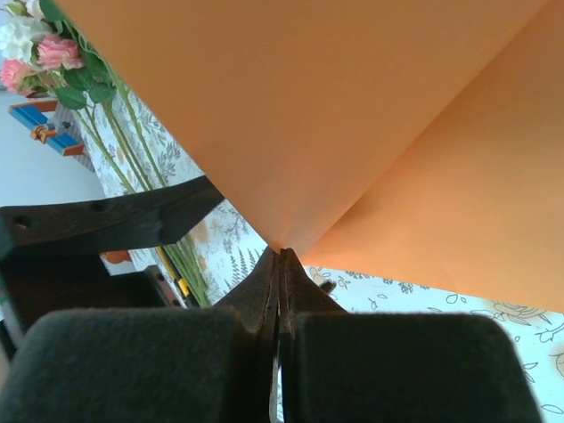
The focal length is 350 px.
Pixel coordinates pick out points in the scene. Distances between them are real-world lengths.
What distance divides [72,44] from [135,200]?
427mm

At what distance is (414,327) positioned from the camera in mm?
34

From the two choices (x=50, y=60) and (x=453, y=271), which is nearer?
(x=453, y=271)

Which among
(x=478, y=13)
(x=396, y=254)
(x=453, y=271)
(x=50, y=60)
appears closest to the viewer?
(x=478, y=13)

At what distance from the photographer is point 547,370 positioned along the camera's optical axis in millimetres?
169

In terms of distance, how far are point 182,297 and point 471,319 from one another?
0.49 meters

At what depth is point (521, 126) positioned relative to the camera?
147 mm

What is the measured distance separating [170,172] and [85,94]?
0.28 metres

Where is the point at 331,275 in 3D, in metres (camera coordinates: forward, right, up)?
(0.269, 0.038, -0.049)

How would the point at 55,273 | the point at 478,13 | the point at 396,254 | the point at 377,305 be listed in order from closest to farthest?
the point at 478,13 < the point at 55,273 < the point at 396,254 < the point at 377,305

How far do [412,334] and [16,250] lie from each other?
0.17 m

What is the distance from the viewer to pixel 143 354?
0.03 m

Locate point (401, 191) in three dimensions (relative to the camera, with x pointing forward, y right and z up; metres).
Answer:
(0.200, 0.069, 0.011)

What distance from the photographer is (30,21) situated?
468 mm

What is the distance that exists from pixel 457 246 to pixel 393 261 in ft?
0.14

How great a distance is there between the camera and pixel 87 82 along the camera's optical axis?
0.49 meters

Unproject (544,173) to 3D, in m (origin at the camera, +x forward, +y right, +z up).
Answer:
(0.146, 0.111, 0.016)

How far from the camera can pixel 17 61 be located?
48.3 cm

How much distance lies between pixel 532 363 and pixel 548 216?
79mm

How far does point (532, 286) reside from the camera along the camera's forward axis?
16.3 cm

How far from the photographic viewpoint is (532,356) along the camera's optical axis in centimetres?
17.3

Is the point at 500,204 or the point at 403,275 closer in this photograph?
the point at 500,204

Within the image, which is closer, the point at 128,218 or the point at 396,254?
the point at 128,218
